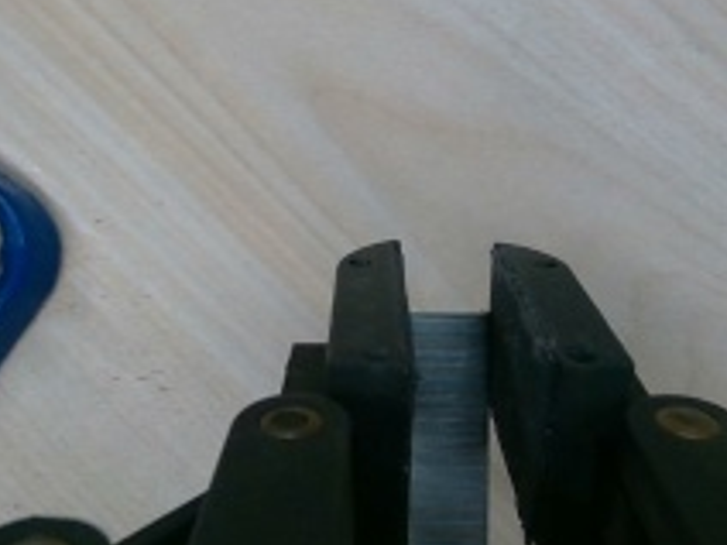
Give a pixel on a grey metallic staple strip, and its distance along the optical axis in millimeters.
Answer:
(447, 430), 96 millimeters

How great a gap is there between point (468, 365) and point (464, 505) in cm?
1.8

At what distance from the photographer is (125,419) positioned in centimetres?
14.9

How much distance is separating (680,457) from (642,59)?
0.332ft

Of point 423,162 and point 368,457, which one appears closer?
point 368,457

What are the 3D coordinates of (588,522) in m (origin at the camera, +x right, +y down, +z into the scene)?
(0.023, 0.026, 0.077)

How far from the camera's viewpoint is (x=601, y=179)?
0.472ft

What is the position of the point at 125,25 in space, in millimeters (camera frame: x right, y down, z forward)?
(-48, -50, 152)

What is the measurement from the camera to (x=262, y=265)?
14.8cm

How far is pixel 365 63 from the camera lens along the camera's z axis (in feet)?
0.48

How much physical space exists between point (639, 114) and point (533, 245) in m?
0.03

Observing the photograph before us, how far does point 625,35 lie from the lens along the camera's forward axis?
0.473ft

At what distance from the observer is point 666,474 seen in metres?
0.06

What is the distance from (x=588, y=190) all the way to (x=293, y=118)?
0.06 metres

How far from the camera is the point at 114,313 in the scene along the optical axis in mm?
150

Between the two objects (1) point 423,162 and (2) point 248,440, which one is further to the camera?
(1) point 423,162

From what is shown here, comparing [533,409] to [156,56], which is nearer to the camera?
[533,409]

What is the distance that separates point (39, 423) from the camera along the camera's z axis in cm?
15.0
